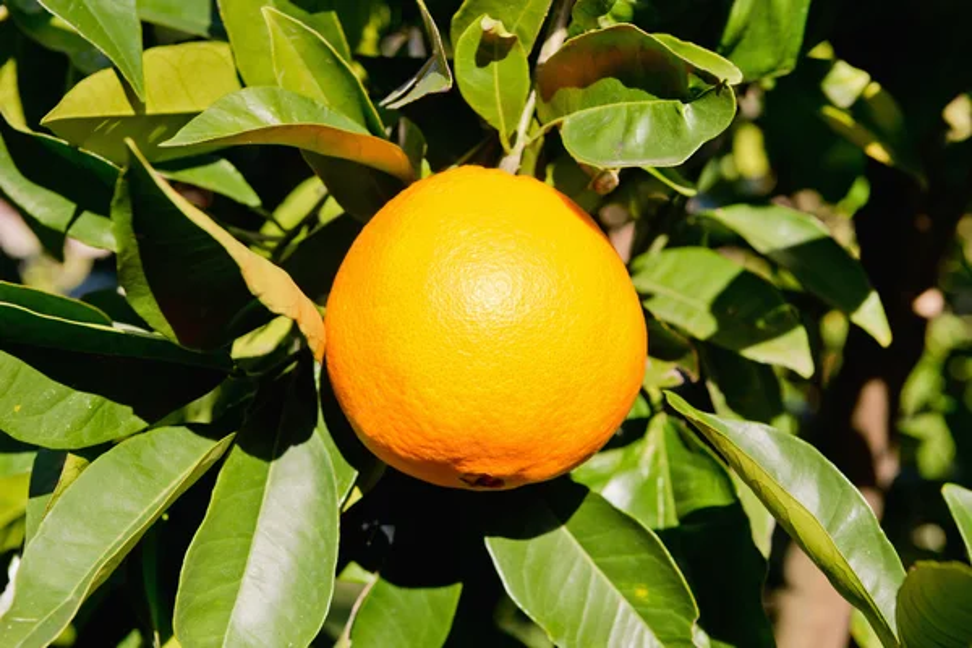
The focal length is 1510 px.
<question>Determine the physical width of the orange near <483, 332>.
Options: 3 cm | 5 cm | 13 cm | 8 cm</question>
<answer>8 cm</answer>
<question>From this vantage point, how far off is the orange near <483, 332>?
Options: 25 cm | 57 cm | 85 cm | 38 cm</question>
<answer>38 cm</answer>
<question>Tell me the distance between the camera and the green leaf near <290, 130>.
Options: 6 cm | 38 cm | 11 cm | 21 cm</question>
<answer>38 cm</answer>
